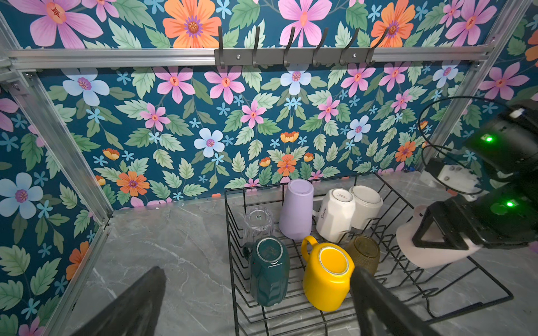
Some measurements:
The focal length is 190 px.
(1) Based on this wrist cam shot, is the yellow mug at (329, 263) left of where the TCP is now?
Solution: No
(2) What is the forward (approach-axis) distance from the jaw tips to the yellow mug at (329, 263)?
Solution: It's 164 millimetres.
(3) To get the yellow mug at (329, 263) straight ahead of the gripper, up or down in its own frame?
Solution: Move down.
